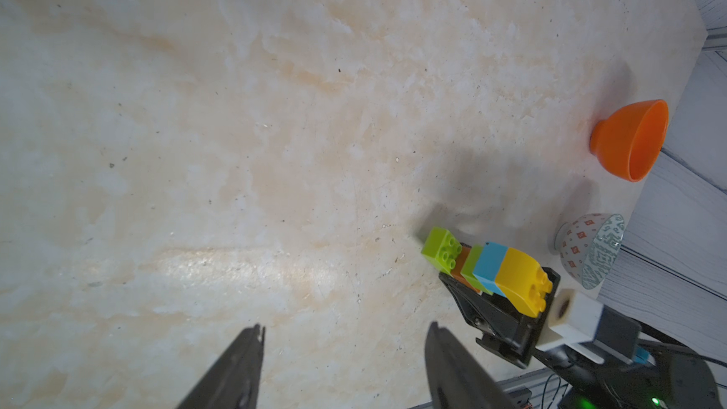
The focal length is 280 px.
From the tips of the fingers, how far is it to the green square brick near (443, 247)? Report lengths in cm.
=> 22.4
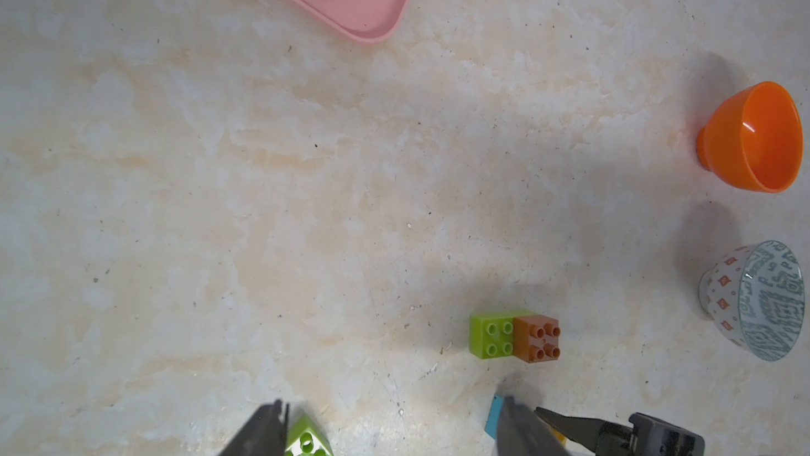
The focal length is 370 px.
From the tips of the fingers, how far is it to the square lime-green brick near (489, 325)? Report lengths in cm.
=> 23.3
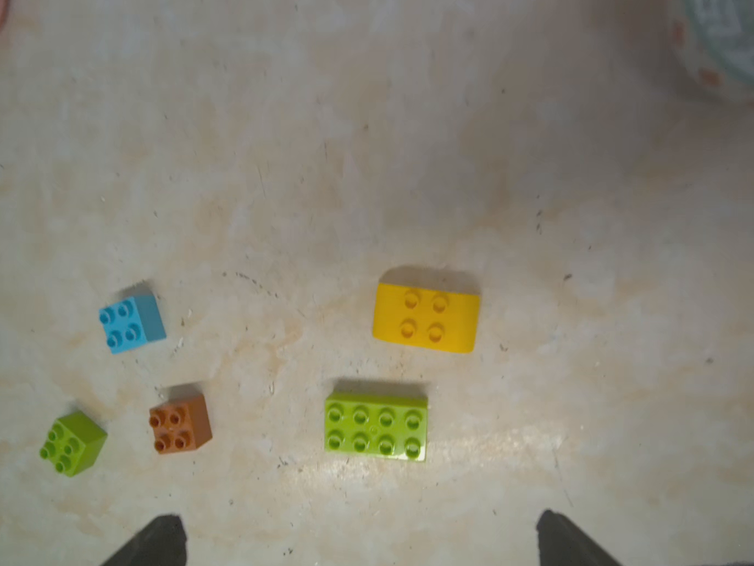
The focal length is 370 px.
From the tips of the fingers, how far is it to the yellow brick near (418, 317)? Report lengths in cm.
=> 13.0
